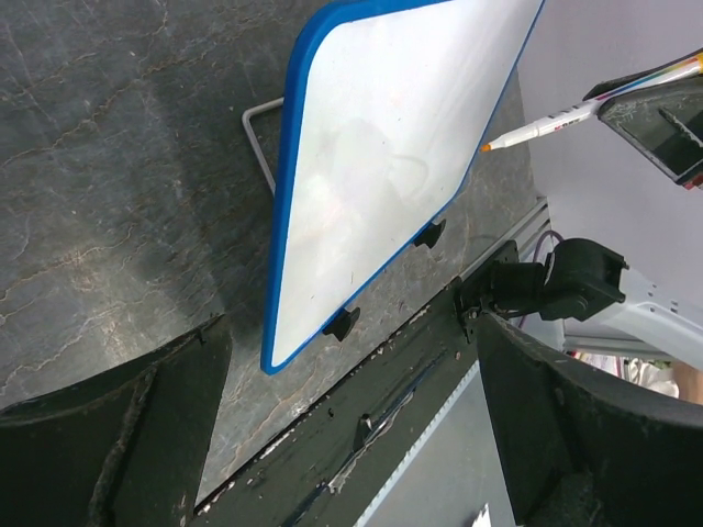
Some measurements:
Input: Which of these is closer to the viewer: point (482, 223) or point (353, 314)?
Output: point (353, 314)
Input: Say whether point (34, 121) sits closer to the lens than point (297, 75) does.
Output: No.
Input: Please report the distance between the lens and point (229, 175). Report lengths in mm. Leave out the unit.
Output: 275
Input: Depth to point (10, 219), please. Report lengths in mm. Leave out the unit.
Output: 188
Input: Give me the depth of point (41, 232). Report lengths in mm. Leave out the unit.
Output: 197
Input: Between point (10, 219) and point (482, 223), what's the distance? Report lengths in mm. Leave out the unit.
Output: 504
